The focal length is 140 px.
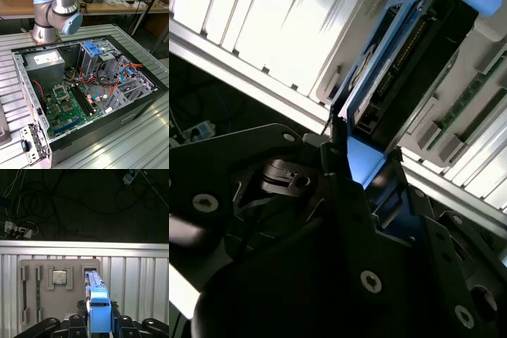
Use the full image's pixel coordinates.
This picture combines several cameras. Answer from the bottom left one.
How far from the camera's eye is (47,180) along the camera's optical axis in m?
1.125

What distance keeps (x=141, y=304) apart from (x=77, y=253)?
21.7 centimetres

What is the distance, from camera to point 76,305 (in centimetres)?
35.8

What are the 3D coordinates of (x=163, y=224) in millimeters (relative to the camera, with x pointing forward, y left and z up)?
(1145, -662, 239)

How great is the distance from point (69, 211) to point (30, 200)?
334 millimetres

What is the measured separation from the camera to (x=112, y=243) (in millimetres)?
358

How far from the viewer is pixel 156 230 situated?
3.764 ft

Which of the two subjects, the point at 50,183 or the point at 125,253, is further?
the point at 50,183

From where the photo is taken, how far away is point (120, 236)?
1.144 m

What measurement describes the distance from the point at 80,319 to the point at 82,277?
243 millimetres

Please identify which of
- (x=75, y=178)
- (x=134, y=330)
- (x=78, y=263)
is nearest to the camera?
(x=134, y=330)

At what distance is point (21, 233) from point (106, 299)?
116.2cm

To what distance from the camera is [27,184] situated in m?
1.134

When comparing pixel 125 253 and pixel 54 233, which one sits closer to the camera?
pixel 125 253

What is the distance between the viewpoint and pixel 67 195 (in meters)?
1.126

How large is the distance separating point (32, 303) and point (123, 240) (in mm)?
941

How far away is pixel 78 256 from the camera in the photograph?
36.0cm

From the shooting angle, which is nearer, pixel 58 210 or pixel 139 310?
pixel 139 310

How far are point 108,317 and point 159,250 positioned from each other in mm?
294

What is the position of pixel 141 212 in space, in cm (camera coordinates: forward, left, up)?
(113.7, -47.1, 33.4)

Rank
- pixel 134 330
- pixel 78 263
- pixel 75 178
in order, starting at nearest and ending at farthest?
pixel 134 330 → pixel 78 263 → pixel 75 178

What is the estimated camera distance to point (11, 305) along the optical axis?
0.364 meters

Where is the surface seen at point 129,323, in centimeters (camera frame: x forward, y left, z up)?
(9.9, -3.3, -5.1)
